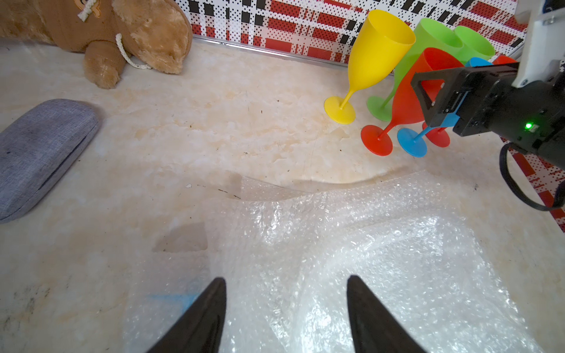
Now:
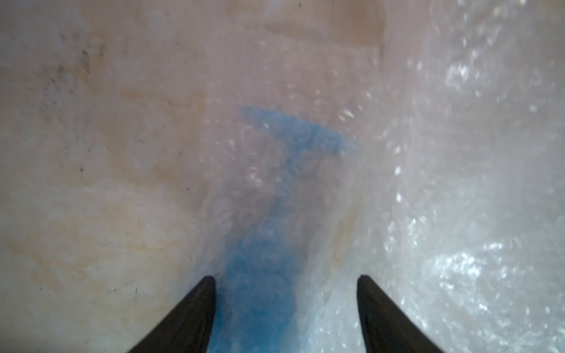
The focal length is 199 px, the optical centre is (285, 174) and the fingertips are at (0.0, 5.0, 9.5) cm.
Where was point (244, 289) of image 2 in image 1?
out of view
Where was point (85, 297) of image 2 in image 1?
out of view
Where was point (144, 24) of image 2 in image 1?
[84, 263]
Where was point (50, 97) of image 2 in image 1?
out of view
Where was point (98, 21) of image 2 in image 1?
[48, 273]
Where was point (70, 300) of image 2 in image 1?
out of view
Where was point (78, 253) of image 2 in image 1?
out of view
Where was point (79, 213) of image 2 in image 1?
out of view
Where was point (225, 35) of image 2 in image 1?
[143, 250]
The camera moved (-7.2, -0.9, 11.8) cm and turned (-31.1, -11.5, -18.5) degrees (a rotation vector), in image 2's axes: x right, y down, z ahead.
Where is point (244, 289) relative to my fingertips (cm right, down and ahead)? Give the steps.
Match in image 1: out of view, so can't triangulate
Depth ≈ 15.4 cm
Right of the camera ≈ -3.2 cm
Down from the camera ≈ 8.4 cm
Offset = (right, down, depth) - fingertips = (-3.2, 8.4, 15.4) - (0.0, 5.0, 9.5) = (-3.2, 3.4, 5.9) cm
Between the fingers? no
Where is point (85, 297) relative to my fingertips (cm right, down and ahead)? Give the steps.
Match in image 1: out of view, so can't triangulate
Depth ≈ 15.6 cm
Right of the camera ≈ -15.8 cm
Down from the camera ≈ 9.1 cm
Offset = (right, down, depth) - fingertips = (-15.8, 9.1, 15.6) - (0.0, 5.0, 9.5) = (-15.8, 4.1, 6.1) cm
Between the fingers? no
